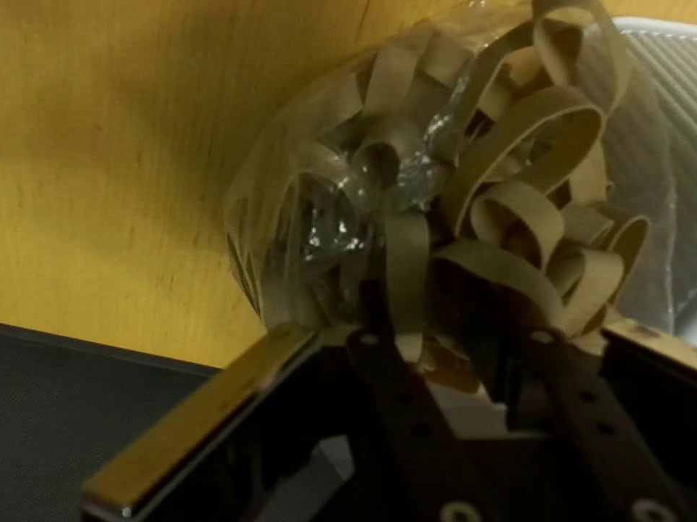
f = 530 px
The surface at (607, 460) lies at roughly 8.0 cm from the camera.
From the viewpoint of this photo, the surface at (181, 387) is 46.0 cm away.
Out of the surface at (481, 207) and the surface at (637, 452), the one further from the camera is the surface at (481, 207).
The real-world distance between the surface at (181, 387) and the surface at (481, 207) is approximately 38.6 cm.
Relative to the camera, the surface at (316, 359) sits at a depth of 12.1 cm.
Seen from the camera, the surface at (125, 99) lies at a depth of 30.3 cm.
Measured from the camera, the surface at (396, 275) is 14.3 cm away.
